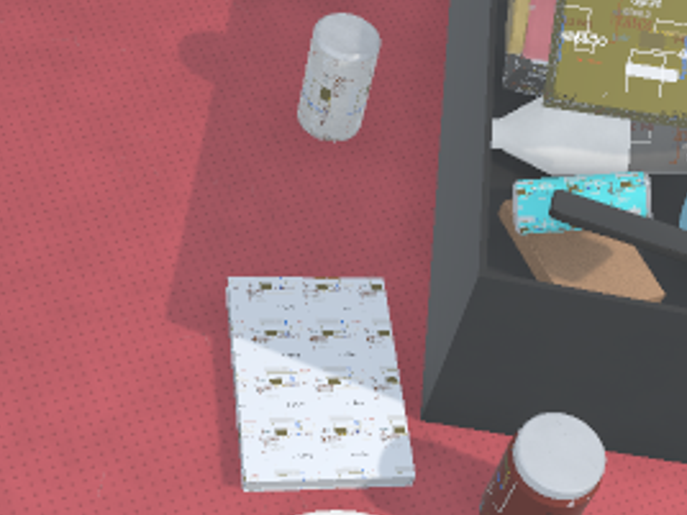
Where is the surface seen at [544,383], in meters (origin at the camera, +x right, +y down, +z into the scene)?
(0.174, 0.109, 1.161)

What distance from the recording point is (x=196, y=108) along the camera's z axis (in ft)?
4.64

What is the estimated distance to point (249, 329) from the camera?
4.059 ft

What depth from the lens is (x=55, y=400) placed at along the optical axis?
1.18 meters

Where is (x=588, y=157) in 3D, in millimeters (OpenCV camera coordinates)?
(251, -103, 1382)

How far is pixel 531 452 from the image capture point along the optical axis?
108.2 centimetres

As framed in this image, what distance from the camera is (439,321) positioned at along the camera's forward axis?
1216mm

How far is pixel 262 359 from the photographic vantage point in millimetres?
1219

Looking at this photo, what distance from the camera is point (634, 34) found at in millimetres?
1242

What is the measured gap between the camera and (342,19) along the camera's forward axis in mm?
1355

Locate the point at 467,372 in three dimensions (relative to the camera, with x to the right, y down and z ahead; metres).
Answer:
(0.107, 0.099, 1.160)

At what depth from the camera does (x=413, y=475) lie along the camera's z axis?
3.838 feet
